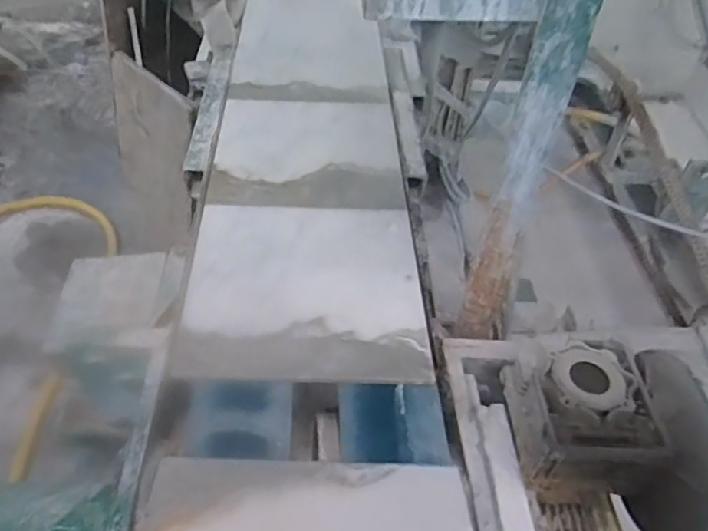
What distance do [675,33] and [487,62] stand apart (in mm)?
1708

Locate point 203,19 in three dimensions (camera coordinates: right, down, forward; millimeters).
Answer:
(-359, -587, 1440)

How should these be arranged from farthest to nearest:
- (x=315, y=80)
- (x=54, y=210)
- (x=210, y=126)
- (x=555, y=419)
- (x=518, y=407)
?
(x=54, y=210) → (x=315, y=80) → (x=210, y=126) → (x=518, y=407) → (x=555, y=419)

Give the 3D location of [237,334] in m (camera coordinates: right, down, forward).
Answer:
(-0.139, 0.081, 0.718)

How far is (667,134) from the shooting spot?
2.452 meters

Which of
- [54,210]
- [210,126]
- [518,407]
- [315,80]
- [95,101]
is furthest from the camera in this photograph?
[95,101]

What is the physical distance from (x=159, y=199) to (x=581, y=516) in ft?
3.760

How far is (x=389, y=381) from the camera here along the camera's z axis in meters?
0.708

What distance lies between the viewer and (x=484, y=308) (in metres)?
0.826

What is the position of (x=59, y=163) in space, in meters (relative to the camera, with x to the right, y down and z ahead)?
(-1.029, -0.358, 2.073)

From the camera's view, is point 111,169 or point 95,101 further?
point 95,101

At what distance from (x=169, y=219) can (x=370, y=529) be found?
1073mm

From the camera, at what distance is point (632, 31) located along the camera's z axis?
7.597 feet

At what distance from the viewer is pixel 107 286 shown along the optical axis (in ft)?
4.049

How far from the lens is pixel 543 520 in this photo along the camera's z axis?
0.681 meters

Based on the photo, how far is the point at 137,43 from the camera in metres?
1.726

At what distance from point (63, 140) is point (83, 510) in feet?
6.112

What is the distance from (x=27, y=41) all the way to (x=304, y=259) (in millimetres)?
2270

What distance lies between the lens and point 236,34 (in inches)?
50.83

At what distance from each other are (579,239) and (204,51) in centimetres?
135.5

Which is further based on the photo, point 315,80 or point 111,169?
point 111,169

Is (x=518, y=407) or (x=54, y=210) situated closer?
(x=518, y=407)

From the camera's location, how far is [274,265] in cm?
81.4
